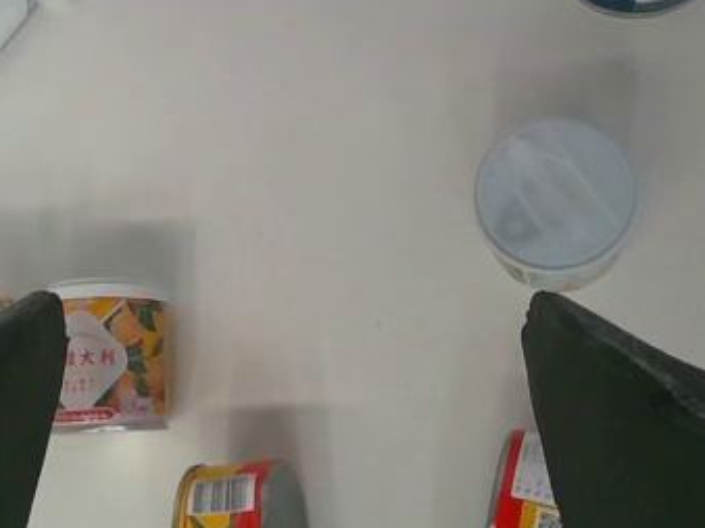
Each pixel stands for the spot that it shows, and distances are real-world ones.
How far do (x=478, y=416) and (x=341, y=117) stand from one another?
0.575 feet

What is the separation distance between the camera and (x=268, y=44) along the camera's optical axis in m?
0.47

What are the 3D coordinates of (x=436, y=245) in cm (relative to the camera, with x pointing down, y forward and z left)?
(-1.0, 42.5, -4.3)

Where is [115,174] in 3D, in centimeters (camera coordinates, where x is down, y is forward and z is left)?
(-5.4, 47.9, 14.2)

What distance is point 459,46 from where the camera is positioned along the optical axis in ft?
1.45

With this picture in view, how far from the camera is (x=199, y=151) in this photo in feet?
1.54

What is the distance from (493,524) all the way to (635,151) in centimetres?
19.7

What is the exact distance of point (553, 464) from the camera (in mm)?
135

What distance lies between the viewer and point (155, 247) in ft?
1.52

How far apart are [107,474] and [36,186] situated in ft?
0.59

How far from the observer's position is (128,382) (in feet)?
1.30

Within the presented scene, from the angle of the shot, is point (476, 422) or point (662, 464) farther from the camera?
point (476, 422)

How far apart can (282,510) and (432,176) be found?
18.4 centimetres

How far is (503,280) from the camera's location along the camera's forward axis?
0.41 m

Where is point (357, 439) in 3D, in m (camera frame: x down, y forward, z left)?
(0.088, 0.417, -0.002)

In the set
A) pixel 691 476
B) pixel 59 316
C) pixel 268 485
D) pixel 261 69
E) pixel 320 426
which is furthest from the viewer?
pixel 261 69

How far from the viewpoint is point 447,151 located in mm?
433

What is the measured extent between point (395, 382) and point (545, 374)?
0.28 metres

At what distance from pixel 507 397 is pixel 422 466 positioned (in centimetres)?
5.4

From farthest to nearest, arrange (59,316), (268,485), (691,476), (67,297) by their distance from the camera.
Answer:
(67,297) → (268,485) → (59,316) → (691,476)

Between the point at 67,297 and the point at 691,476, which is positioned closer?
the point at 691,476

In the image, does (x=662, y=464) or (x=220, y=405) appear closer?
(x=662, y=464)

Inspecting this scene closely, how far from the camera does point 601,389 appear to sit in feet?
0.37
